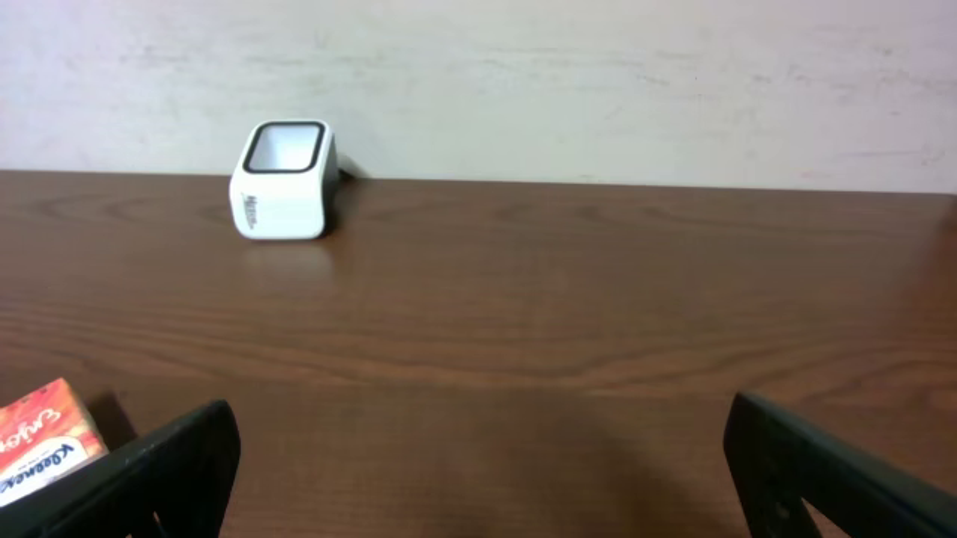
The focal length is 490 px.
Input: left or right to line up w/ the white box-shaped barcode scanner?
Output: Left.
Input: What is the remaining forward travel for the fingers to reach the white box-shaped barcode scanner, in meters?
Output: 0.367 m.
